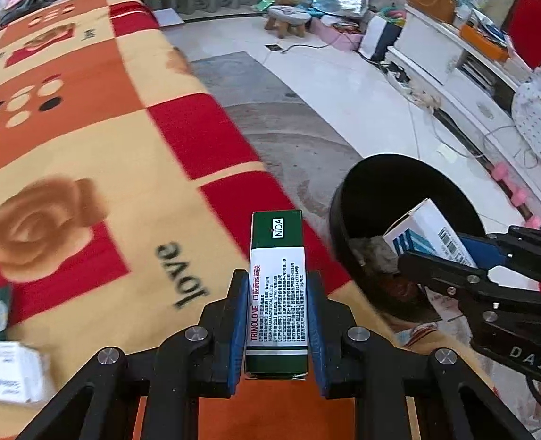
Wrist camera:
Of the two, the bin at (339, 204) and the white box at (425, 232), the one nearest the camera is the white box.
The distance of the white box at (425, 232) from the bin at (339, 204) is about 13 centimetres.
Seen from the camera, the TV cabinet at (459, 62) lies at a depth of 111 centimetres.
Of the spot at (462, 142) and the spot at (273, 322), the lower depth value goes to the spot at (273, 322).
